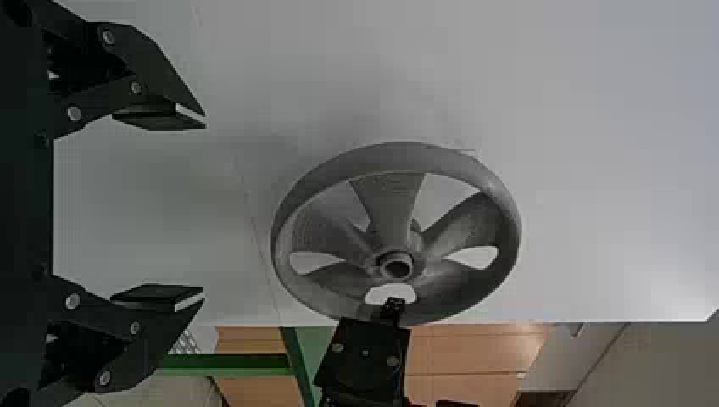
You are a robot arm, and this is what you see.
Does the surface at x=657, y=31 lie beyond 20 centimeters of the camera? Yes
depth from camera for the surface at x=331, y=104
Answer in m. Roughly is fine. About 0.42 meters
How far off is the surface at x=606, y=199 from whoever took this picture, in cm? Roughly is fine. About 50 centimeters
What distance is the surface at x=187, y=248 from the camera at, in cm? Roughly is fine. About 56 centimeters
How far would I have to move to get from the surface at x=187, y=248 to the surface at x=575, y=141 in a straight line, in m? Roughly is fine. About 0.56 meters
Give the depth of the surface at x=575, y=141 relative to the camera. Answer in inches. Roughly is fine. About 18 inches
